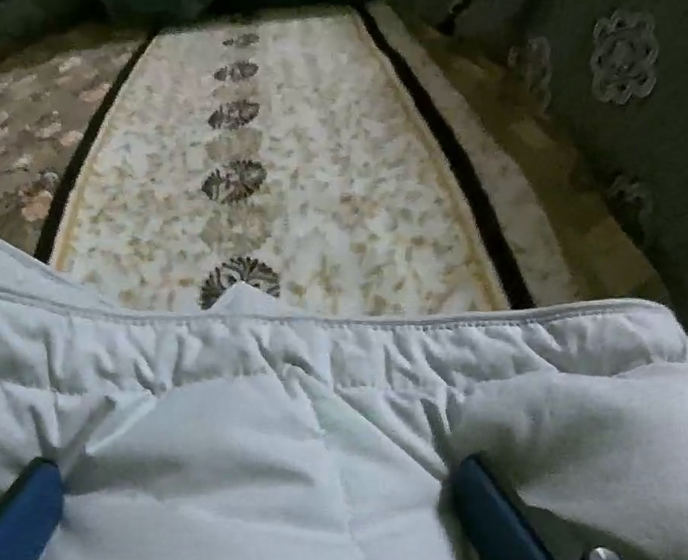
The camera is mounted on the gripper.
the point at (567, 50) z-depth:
32.5 cm.
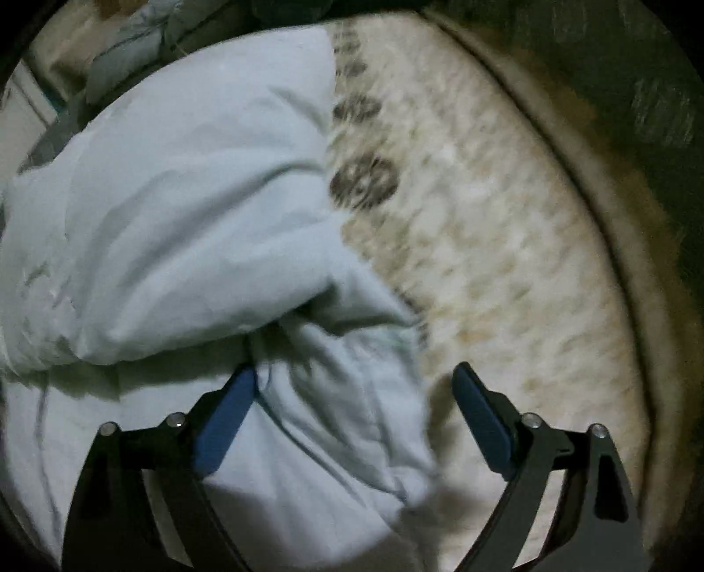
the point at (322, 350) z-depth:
10.6 cm.
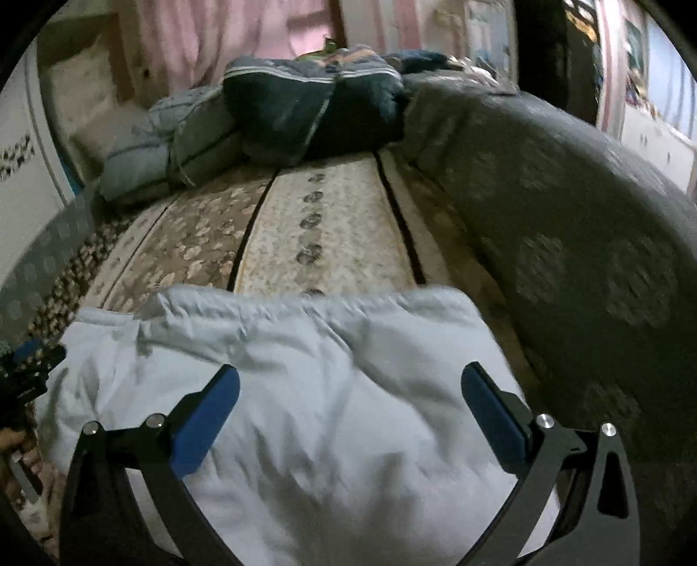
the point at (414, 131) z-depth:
58.1 cm.
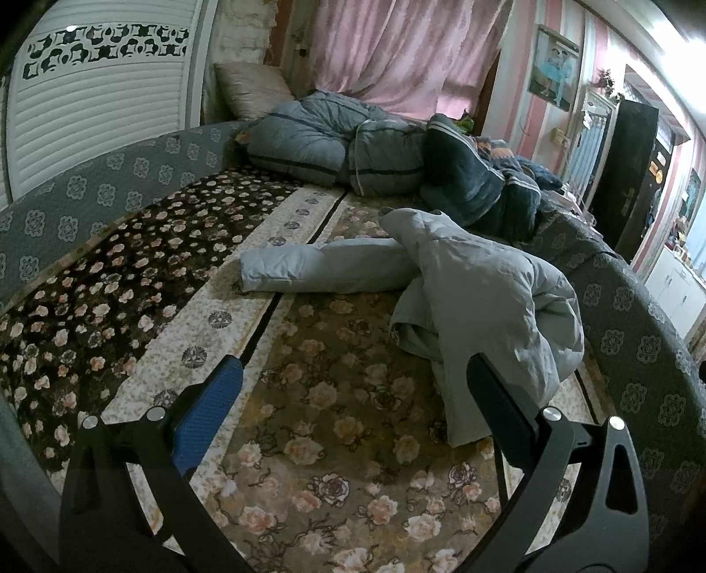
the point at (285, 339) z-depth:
46.3 cm.
